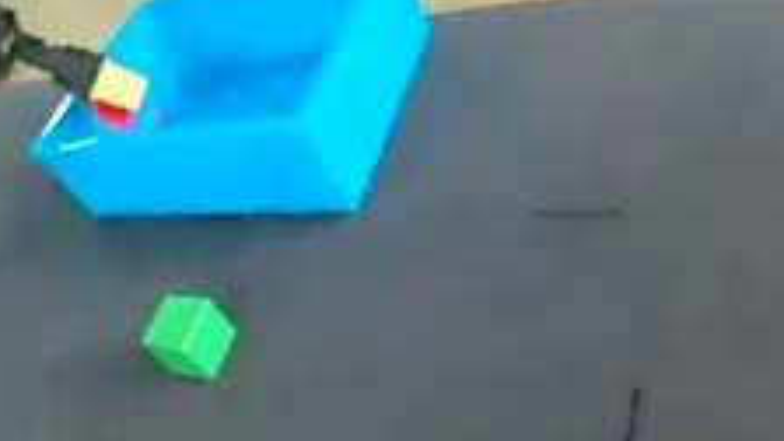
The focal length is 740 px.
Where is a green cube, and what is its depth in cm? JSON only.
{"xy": [190, 334], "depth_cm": 35.1}
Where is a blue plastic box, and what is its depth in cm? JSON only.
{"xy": [281, 64], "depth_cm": 53.1}
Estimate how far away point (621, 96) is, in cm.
38.6
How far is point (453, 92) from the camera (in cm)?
44.1
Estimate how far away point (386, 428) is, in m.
0.310
